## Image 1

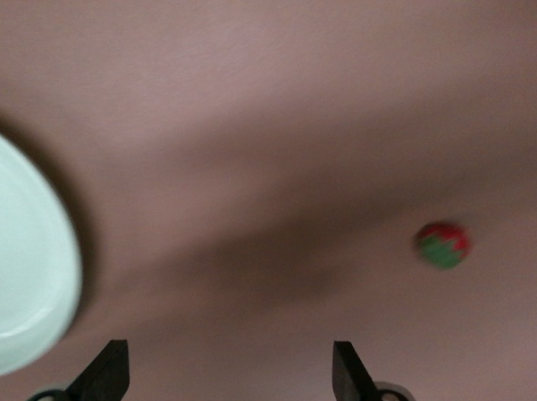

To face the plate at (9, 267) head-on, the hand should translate 159 millimetres to the left and 21 millimetres up.
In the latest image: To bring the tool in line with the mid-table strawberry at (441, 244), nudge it right.
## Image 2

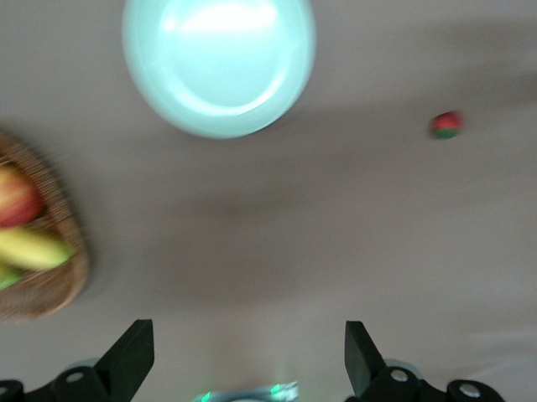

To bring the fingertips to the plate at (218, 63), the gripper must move 51 millimetres to the left, 207 millimetres up and 232 millimetres forward.
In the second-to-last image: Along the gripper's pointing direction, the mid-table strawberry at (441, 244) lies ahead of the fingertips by 78 millimetres.
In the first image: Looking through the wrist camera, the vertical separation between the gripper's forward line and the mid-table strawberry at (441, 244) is 37 millimetres up.
